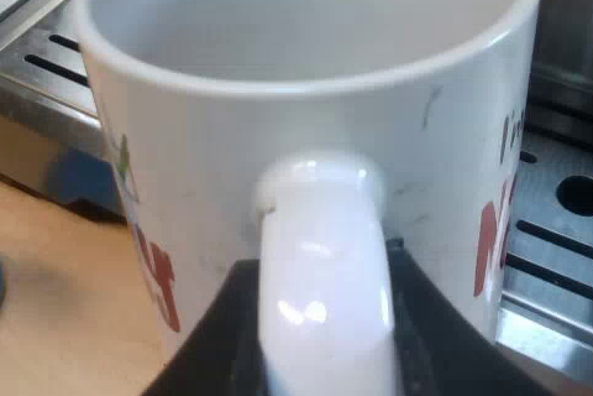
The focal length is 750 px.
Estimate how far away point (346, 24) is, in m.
0.17
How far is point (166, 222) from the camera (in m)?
0.12
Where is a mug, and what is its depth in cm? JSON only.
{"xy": [308, 61], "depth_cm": 17.8}
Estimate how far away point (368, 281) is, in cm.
9.3
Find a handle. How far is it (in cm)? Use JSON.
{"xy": [320, 284], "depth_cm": 9.2}
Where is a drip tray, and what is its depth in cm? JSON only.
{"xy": [592, 234], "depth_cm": 27.5}
